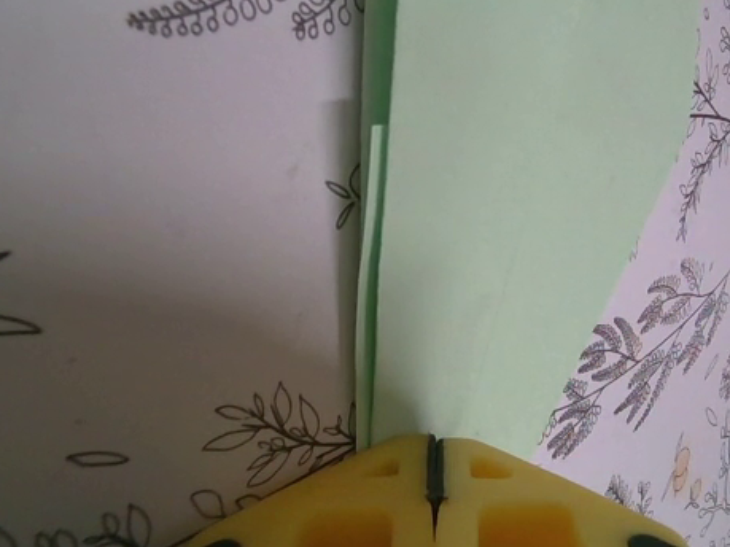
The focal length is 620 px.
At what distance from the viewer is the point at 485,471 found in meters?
0.080

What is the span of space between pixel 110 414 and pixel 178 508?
0.58 inches

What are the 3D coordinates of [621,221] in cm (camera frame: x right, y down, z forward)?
(5.1, -1.0, 12.0)

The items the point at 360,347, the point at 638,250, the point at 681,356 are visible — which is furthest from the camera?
the point at 681,356

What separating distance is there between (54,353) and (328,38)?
1.78 inches

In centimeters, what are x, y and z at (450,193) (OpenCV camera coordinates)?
(1.2, -1.1, 8.4)

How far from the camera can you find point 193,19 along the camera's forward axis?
63 millimetres

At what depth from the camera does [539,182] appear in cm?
9.5

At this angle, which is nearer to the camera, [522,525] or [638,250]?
[522,525]

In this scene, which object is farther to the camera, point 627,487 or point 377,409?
point 627,487

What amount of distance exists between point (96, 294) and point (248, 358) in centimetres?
1.9

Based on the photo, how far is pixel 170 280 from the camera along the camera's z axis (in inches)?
2.63

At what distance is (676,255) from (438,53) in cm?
10.4

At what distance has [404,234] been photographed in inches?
3.26

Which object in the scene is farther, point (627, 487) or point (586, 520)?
point (627, 487)

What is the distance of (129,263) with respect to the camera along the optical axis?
64 mm

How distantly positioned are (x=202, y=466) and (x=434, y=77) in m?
0.054

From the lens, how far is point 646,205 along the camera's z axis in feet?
0.416

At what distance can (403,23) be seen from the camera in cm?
7.4

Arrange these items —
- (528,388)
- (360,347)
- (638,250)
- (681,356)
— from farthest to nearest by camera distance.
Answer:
1. (681,356)
2. (638,250)
3. (528,388)
4. (360,347)

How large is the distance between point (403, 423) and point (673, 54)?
89mm

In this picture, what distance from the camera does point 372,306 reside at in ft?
0.278

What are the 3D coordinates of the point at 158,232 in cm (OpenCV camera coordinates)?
(-2.1, -0.4, 6.5)
